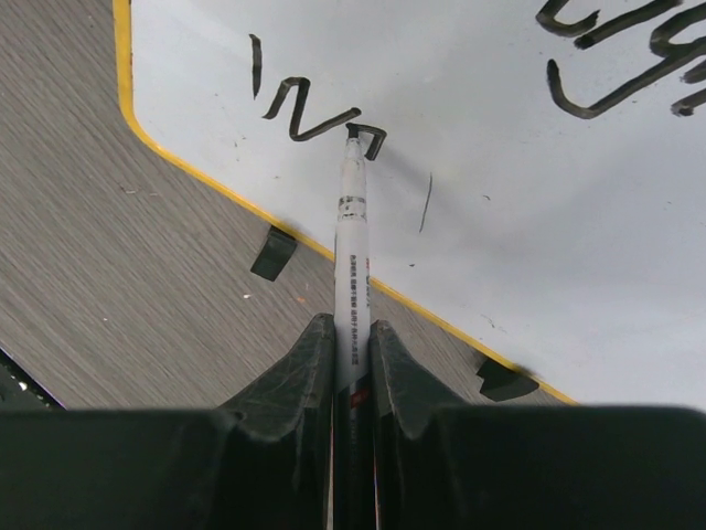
1. Say how much deeper point x=451, y=141 sits than point x=430, y=394.
0.057 m
2. How far back from the lens is point x=325, y=49?
0.133 m
3. Estimate the camera's range to point x=61, y=396.
0.273 m
4. Estimate depth: point x=412, y=335.
0.269 m
5. Quick one: depth of point x=163, y=218?
0.245 m
6. what depth is point x=325, y=93 at
0.147 m
